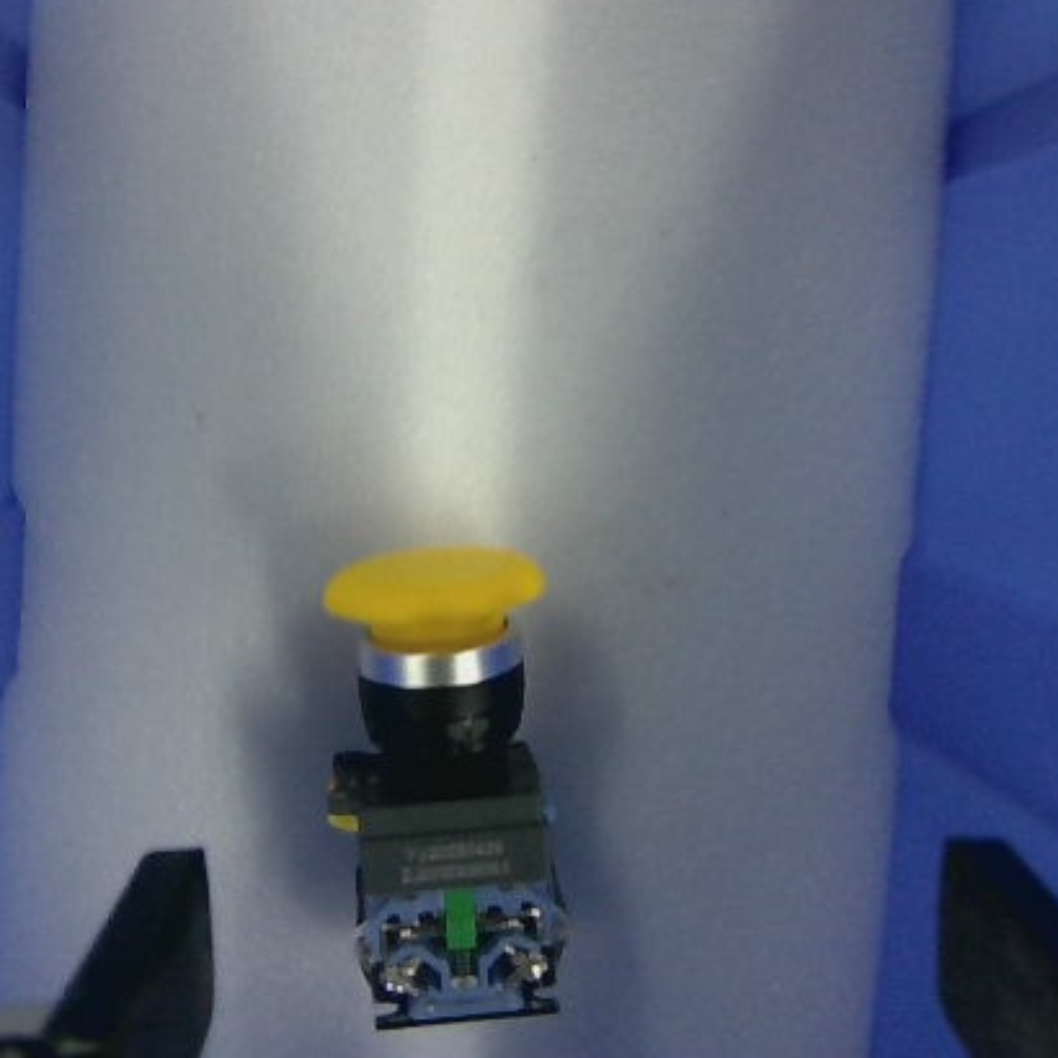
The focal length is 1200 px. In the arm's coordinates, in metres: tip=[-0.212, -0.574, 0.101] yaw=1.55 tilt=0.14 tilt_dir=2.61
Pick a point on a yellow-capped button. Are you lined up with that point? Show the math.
Yellow-capped button: pixel (442, 599)
Spot straight below the gripper: (532, 779)
Error right in the picture ≈ -0.015 m
Error up in the picture ≈ 0.032 m
Picture right, in the arm's axes = (cos(yaw), sin(yaw)) = (cos(1.55), sin(1.55)) = (0.021, 1.000)
Picture up, in the arm's axes = (-sin(yaw), cos(yaw)) = (-1.000, 0.021)
Move = error right × picture right + error up × picture up = -0.015 × (0.021, 1.000) + 0.032 × (-1.000, 0.021) = (-0.032, -0.014) m
Target = tip + move = (-0.212, -0.574) + (-0.032, -0.014) = (-0.244, -0.588) m
Length of the move = √((-0.032)² + (-0.014)²) = 0.035 m
Lined up (within 0.02 m)? 0.035 ≥ 0.02, so no
